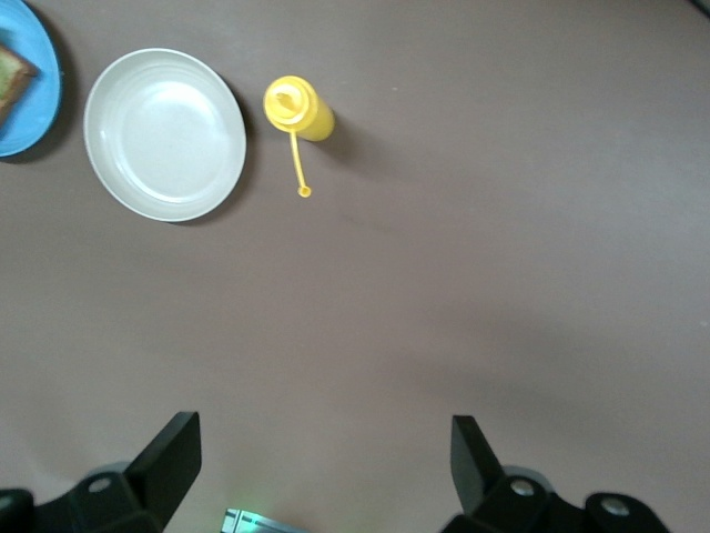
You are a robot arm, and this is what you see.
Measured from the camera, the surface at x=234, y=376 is 601 mm away.
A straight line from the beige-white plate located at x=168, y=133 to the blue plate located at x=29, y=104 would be 181 mm long.
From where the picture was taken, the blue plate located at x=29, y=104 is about 531 mm away.
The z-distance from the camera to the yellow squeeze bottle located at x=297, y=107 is 370 mm.
